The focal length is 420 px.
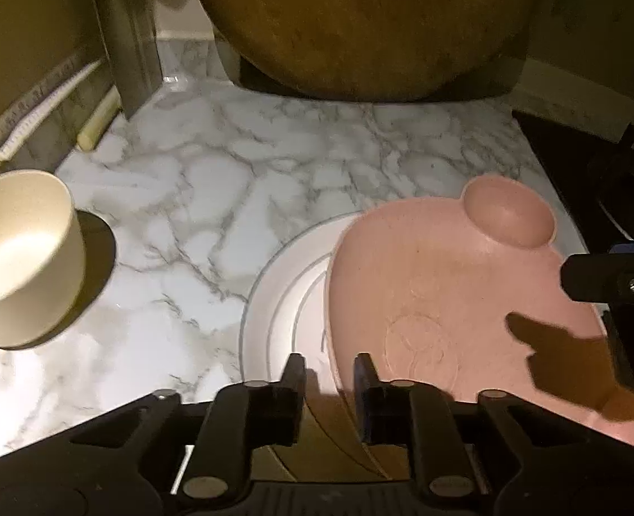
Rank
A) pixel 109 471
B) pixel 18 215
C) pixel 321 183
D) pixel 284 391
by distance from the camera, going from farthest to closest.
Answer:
pixel 321 183 → pixel 18 215 → pixel 284 391 → pixel 109 471

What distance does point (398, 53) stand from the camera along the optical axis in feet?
1.332

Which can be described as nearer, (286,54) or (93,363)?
(93,363)

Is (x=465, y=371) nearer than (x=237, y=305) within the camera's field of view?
Yes

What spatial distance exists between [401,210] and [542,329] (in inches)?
4.57

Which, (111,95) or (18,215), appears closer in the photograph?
(18,215)

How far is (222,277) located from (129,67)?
0.858 feet

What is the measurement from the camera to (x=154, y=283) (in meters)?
0.258

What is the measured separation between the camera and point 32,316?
7.71 inches

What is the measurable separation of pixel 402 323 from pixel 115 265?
190 mm

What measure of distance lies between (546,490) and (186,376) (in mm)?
202

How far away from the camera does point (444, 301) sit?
246 millimetres

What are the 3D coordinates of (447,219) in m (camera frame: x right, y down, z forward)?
(0.085, -0.025, 0.267)

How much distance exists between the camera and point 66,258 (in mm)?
207

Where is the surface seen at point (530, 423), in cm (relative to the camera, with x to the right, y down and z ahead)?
(4.7, 3.6, 7.9)

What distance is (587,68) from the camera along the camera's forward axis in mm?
521

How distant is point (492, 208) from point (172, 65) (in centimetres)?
37.7

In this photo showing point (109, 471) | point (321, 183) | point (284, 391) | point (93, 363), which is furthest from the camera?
point (321, 183)

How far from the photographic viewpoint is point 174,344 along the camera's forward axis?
232 millimetres

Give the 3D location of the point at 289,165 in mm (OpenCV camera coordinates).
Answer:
(-24, -79, 356)

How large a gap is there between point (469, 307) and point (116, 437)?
0.216 m

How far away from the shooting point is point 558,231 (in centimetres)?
35.2

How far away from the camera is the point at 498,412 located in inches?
3.27
